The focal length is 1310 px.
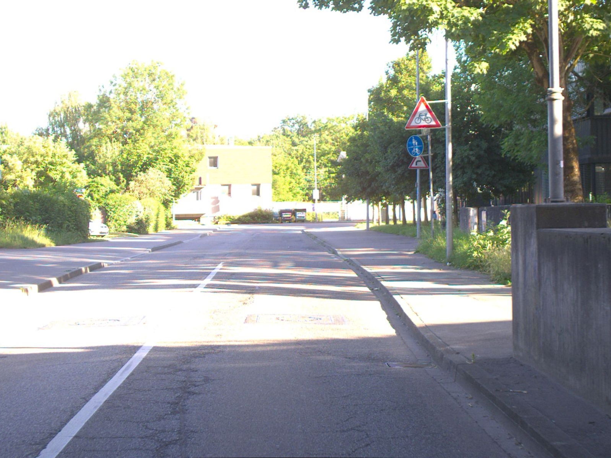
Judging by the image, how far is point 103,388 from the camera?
36.9 feet

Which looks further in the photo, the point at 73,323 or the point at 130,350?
the point at 73,323

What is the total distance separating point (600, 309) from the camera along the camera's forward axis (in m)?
9.06

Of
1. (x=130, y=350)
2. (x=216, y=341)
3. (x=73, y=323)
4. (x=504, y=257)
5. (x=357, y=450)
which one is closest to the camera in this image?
(x=357, y=450)

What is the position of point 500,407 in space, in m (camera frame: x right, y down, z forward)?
(1.47, 1.34, 9.90)

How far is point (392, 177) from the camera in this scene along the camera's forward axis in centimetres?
6393

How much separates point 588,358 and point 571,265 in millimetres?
813

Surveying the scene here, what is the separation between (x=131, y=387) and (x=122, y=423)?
184cm

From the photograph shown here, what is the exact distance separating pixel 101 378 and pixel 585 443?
5361 millimetres

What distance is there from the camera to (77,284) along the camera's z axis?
27402mm

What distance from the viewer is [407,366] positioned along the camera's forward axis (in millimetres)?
13550

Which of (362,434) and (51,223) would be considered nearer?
(362,434)

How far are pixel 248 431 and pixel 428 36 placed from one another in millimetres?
11421

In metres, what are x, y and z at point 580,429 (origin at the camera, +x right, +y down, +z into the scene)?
(1.78, 1.29, 8.53)

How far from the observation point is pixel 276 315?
1850 cm

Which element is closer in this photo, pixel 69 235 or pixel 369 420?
pixel 369 420

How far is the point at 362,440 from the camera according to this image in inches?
353

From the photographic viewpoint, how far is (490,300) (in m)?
19.8

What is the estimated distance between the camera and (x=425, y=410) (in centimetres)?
1033

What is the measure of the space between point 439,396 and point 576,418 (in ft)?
7.70

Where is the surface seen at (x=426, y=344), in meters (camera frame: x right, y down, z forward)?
(1.42, 1.33, 15.30)

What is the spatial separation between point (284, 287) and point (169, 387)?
13141 millimetres

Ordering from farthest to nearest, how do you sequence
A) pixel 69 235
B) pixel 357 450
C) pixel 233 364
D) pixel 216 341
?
pixel 69 235 → pixel 216 341 → pixel 233 364 → pixel 357 450
